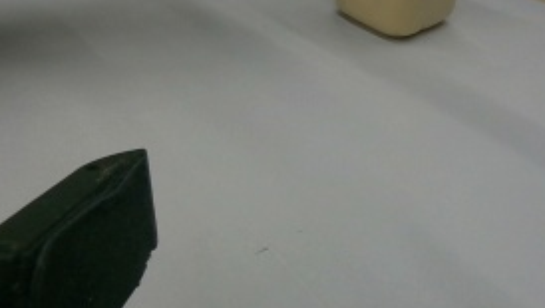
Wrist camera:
camera to the surface at (267, 229) distance pls
Answer in meters. -> 0.200m
Quick check: how far is the surface at (209, 74) from the surface at (183, 155) in meters? -> 0.081m
How far do you reckon the surface at (267, 229) is from the surface at (408, 245) in meters? -> 0.064m
The surface at (410, 227) vs the surface at (201, 50), which is nearer the lens? -> The surface at (410, 227)
Determine whether the surface at (209, 74) is positioned farther from the camera than the surface at (408, 245). -> Yes
Which is closest to the camera between the surface at (444, 48) and the surface at (183, 155)? -> The surface at (183, 155)
How far do you reckon the surface at (410, 227) is from the surface at (201, 50) in meters? -> 0.203m
